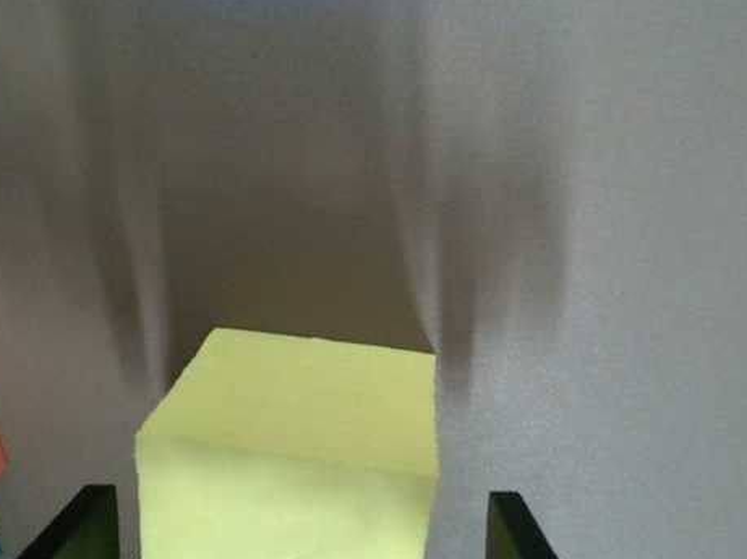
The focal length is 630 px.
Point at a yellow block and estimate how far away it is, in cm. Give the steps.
Location: (290, 464)
Edges: (140, 498), (433, 498)
Apparent size = 433 - 140 = 293 px
True size ~ 6.0 cm
Distance from the camera = focal length * true size / apparent size = 630 * 6.0 / 293 = 12.9 cm
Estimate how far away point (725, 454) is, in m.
0.18
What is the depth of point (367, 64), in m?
0.16
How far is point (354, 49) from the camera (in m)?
0.15
